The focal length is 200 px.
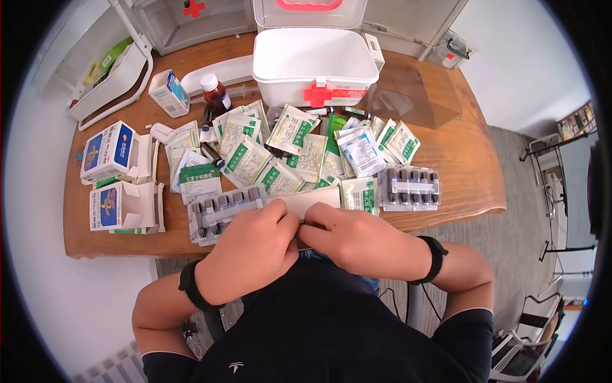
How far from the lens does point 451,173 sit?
1.221ft

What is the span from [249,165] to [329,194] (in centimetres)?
15.1

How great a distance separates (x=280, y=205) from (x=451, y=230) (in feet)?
4.51

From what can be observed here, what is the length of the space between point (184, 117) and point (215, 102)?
10.2cm

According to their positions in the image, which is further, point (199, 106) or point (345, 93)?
point (199, 106)

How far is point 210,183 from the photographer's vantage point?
0.33 meters

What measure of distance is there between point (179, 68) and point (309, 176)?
474 millimetres

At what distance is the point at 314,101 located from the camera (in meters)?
0.32

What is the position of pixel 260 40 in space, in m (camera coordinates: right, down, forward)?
(-0.080, -0.271, 0.269)

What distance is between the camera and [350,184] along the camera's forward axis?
1.070 feet

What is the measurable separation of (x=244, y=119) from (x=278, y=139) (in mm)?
72

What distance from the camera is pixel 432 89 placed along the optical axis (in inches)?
15.92

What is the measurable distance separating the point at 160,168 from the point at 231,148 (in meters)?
0.18

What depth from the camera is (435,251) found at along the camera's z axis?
0.19 m

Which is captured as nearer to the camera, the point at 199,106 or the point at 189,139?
the point at 189,139

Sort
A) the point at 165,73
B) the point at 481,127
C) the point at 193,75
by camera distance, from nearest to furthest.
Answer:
the point at 165,73
the point at 193,75
the point at 481,127

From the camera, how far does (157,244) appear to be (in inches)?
11.91

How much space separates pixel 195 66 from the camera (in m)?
0.38

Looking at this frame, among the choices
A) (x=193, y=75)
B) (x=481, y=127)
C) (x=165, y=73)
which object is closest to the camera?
(x=165, y=73)

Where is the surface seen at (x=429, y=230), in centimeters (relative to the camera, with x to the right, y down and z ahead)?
(81.7, 25.9, 108.8)

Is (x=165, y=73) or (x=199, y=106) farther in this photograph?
(x=199, y=106)

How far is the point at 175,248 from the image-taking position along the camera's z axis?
306 mm

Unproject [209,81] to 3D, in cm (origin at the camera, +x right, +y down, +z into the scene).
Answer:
(-15.9, -18.3, 26.1)
